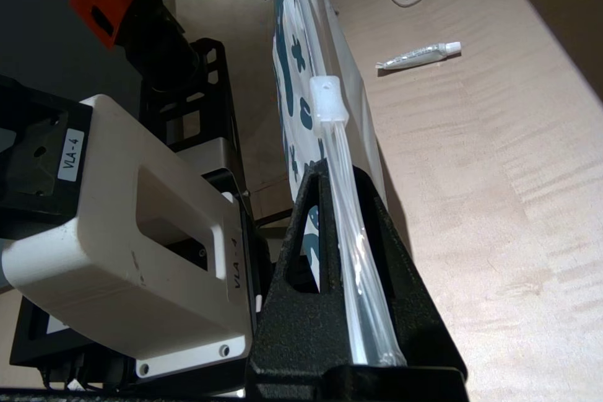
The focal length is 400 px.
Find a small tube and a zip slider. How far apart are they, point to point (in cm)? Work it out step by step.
Small tube: pixel (421, 55), depth ≈ 34.9 cm
Zip slider: pixel (325, 101), depth ≈ 11.1 cm
Offset in the image plane ≈ 13.4 cm
Depth offset = 34.9 - 11.1 = 23.8 cm
Total distance = √(offset in the image plane² + depth offset²) = √(13.4² + 23.8²) = 27.3 cm
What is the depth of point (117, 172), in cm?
28.4
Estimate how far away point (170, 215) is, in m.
0.39
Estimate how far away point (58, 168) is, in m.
0.24
